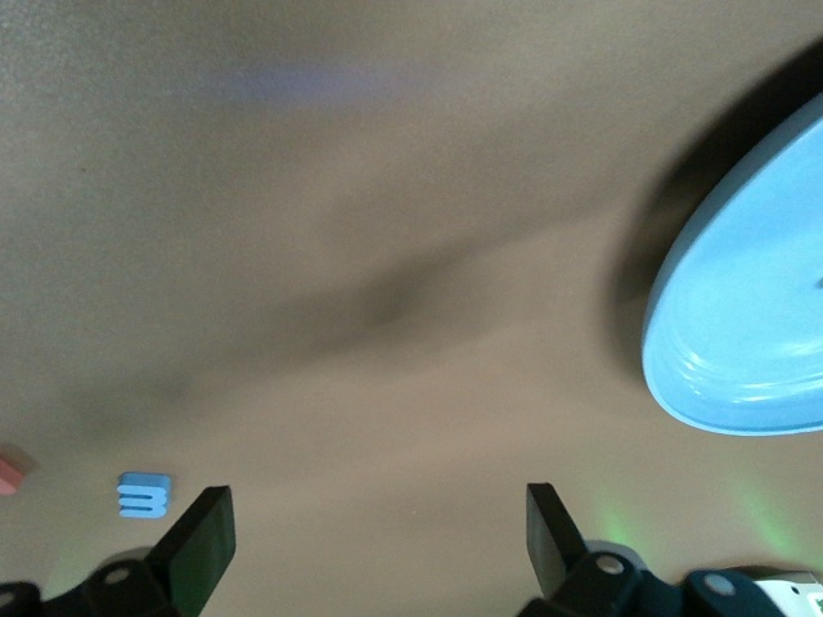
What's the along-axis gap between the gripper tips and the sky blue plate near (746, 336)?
6.3 cm
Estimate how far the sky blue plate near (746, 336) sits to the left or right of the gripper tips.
16.2 cm right
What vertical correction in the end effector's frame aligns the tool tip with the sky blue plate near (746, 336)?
4.1 cm up
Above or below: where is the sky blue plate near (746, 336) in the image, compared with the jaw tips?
above
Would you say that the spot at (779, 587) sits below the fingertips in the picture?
yes
